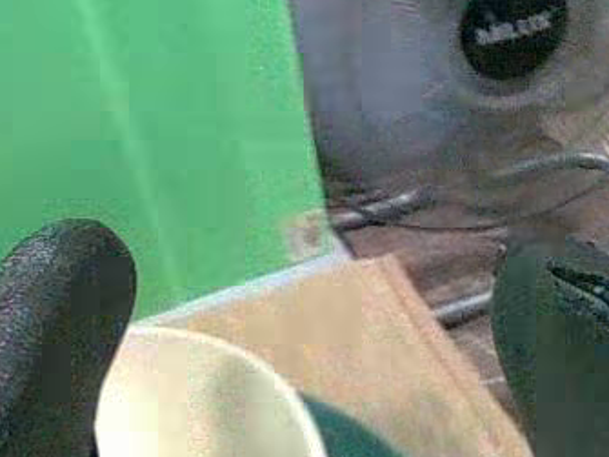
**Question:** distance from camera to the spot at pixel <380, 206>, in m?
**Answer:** roughly 0.822 m

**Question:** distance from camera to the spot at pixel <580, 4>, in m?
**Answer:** roughly 0.668 m

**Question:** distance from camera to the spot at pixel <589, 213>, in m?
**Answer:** roughly 0.808 m

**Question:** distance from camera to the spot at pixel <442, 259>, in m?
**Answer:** roughly 0.799 m

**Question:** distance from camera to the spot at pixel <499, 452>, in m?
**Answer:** roughly 0.270 m

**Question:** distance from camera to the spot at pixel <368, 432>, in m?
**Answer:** roughly 0.250 m

